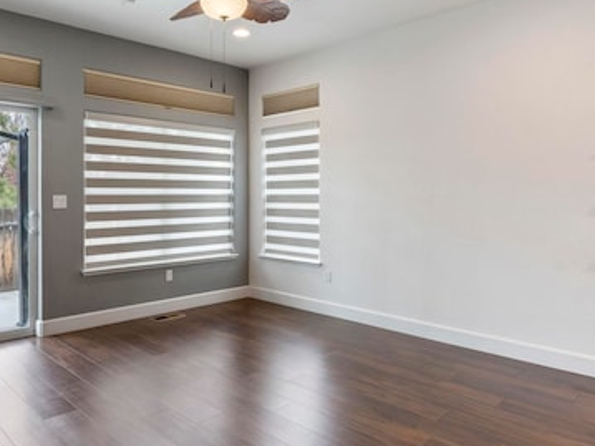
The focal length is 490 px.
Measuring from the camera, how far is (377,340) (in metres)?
4.65

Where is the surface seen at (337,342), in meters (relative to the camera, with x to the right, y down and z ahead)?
(0.35, 1.09, 4.57)

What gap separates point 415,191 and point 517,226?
3.21 feet

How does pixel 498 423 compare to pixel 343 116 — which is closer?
pixel 498 423

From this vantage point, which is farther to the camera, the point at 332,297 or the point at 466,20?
the point at 332,297

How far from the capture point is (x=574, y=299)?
3924 millimetres

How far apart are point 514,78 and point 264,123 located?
2.98 metres

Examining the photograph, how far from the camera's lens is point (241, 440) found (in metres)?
2.76

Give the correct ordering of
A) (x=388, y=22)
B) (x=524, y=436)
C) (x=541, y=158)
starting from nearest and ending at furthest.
(x=524, y=436) < (x=541, y=158) < (x=388, y=22)

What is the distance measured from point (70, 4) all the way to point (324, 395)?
3840 mm

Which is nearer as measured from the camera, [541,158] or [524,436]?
[524,436]

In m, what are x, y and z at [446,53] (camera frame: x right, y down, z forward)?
(1.35, -1.56, 4.52)

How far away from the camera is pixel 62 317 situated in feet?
15.3

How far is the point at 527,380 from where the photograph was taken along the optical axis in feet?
12.4

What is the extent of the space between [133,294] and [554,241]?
4.06m

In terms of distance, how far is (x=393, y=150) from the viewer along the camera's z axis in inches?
195

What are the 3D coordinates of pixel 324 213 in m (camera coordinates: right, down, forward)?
(0.28, -0.12, 5.57)

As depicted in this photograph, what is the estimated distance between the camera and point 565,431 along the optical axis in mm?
2984

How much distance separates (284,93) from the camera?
19.4 ft

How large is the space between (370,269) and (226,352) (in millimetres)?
1775

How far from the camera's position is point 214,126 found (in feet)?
19.4

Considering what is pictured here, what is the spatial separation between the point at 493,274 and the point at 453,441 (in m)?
1.88

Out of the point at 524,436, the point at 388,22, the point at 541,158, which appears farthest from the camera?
the point at 388,22
